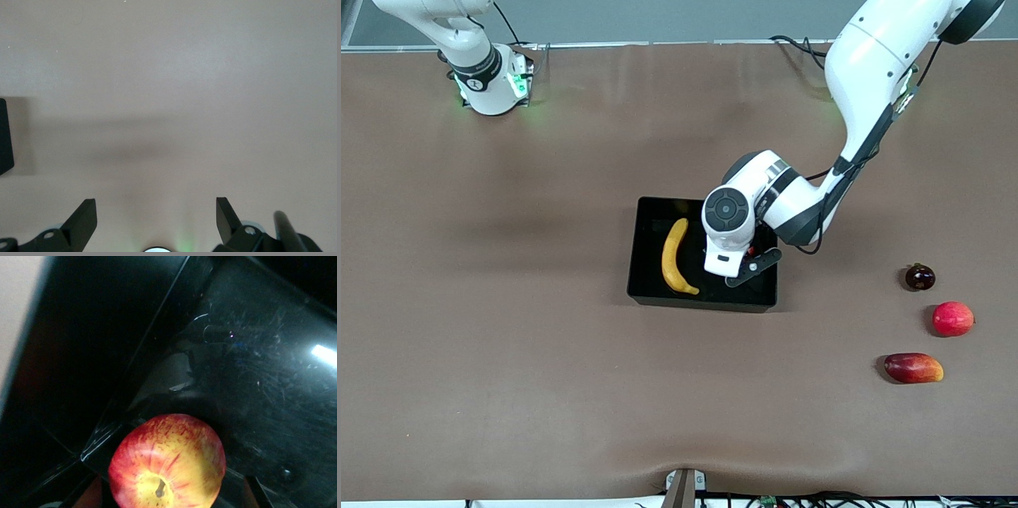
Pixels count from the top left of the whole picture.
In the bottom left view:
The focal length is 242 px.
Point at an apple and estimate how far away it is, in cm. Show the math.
Pixel: (167, 472)
Opposite edges: (122, 442), (214, 500)
Size in the image = sqrt((214 - 122)^2 + (500 - 442)^2) = 109 px
Real size: about 6.5 cm
Depth = focal length * real size / size in the image = 242 * 6.5 / 109 = 14.4 cm
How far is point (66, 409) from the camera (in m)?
0.151
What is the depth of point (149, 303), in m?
0.160
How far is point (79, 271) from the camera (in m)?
0.093
